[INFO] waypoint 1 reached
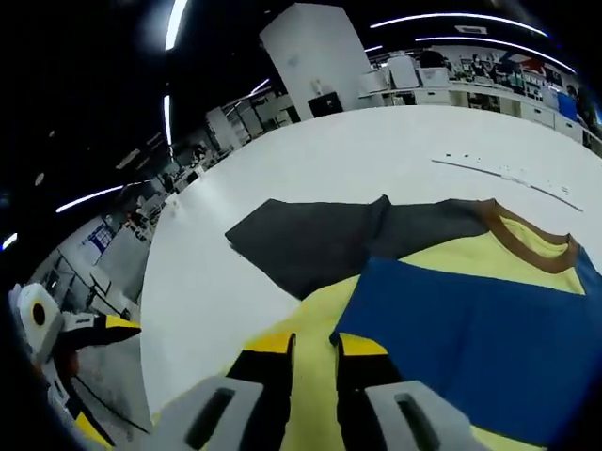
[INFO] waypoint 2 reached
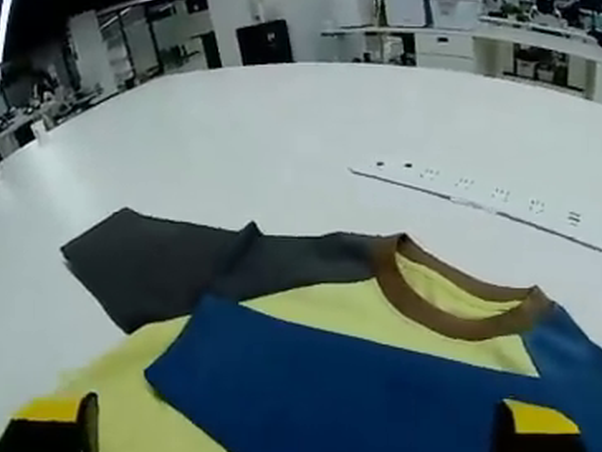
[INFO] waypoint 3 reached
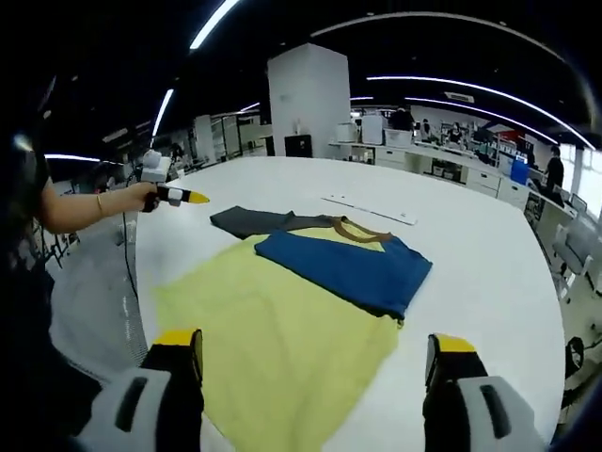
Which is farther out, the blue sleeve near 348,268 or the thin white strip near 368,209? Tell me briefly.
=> The thin white strip is farther.
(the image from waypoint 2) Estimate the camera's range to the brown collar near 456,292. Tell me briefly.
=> Somewhere near 23 centimetres.
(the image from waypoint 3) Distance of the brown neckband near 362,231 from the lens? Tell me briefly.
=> About 42 centimetres.
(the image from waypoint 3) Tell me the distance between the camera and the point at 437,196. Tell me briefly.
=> I'd say 61 centimetres.
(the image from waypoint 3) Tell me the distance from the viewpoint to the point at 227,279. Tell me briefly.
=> It's 32 centimetres away.
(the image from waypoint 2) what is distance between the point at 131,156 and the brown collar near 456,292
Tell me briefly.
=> Estimated: 60 centimetres.
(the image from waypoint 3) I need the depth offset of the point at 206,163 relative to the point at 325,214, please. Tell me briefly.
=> It's 472 centimetres deeper.
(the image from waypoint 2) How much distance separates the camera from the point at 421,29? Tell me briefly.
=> Roughly 182 centimetres from the viewpoint.
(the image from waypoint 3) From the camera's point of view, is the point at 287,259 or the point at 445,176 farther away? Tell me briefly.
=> The point at 445,176 is more distant.
